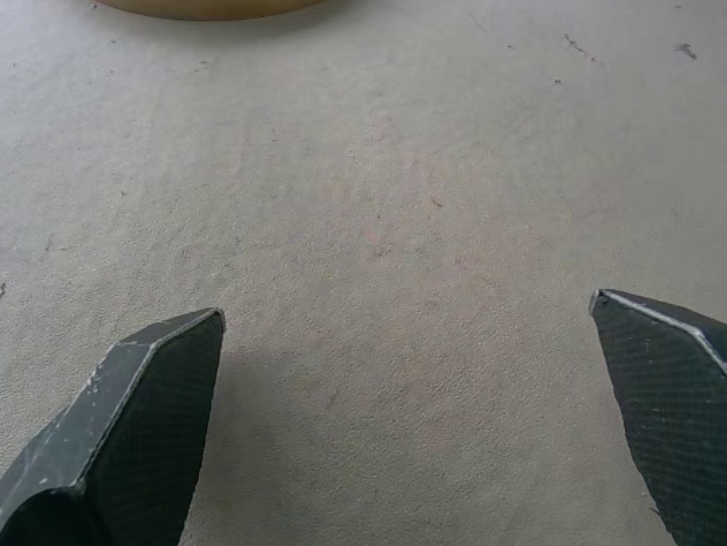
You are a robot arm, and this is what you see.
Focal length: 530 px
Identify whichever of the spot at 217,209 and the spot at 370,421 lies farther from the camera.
the spot at 217,209
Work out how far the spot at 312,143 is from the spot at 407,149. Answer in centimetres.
2.7 centimeters
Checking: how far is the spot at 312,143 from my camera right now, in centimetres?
15.3 centimeters
